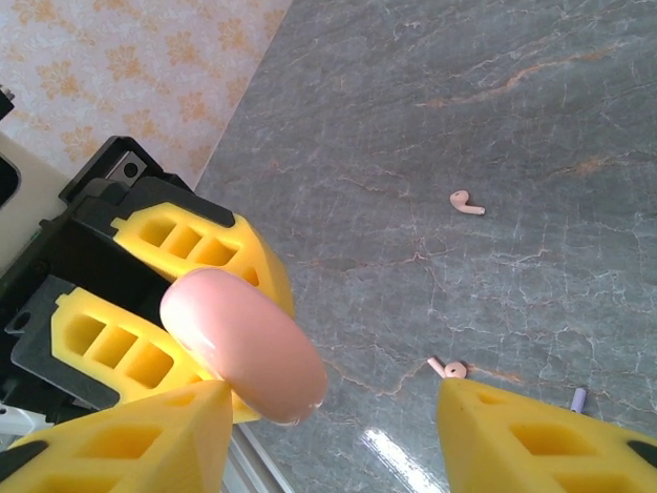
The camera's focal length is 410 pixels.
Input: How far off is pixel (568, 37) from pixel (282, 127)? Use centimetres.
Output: That's roughly 35.6cm.
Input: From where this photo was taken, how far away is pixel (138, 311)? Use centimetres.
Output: The camera is 17.0cm from pixel (138, 311).
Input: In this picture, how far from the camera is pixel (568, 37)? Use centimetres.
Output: 34.6cm or so.
